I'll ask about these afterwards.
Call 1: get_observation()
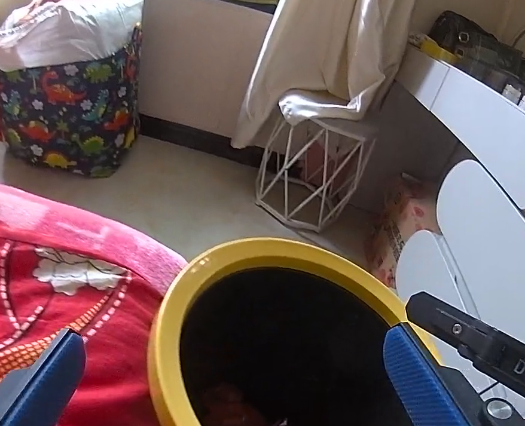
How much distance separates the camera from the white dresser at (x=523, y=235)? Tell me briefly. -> 48.4 cm, roughly.
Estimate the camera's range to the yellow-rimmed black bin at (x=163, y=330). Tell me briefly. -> Around 22.8 cm.
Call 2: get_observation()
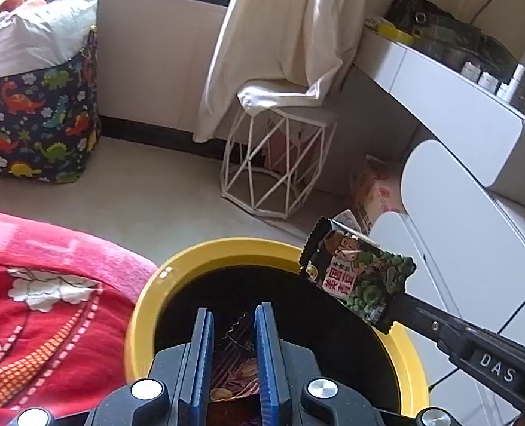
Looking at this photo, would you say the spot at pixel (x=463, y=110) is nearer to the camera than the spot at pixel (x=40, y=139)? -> yes
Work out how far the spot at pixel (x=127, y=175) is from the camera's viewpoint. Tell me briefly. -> It's 130.3 cm away.
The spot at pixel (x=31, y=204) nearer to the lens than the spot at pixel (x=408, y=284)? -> no
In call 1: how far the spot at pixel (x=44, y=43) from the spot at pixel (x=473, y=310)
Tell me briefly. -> About 120.3 cm apart.
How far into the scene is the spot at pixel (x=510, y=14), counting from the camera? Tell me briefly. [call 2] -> That's 103.2 cm.
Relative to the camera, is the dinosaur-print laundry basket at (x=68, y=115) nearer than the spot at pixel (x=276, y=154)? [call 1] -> yes
